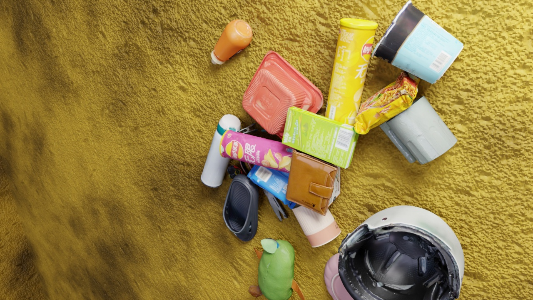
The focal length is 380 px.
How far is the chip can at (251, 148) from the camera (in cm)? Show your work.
Edges: (220, 142), (291, 159)
Physical size across the line of sight ≈ 17.6 cm
Apparent size = √((291 - 220)² + (159 - 142)²) = 73 px
Distance = focal length × physical size / apparent size = 380 × 17.6 / 73 = 91.6 cm
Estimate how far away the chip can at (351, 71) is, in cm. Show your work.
Edges: (359, 19), (336, 121)
Physical size across the line of sight ≈ 21.0 cm
Apparent size = √((359 - 336)² + (121 - 19)²) = 105 px
Distance = focal length × physical size / apparent size = 380 × 21.0 / 105 = 76.0 cm
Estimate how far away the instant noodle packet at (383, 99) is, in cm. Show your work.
Edges: (354, 130), (419, 79)
Physical size across the line of sight ≈ 15.7 cm
Apparent size = √((419 - 354)² + (130 - 79)²) = 83 px
Distance = focal length × physical size / apparent size = 380 × 15.7 / 83 = 71.9 cm
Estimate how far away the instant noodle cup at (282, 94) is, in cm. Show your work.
Edges: (262, 59), (320, 108)
Physical size across the line of sight ≈ 17.7 cm
Apparent size = √((320 - 262)² + (108 - 59)²) = 76 px
Distance = focal length × physical size / apparent size = 380 × 17.7 / 76 = 88.5 cm
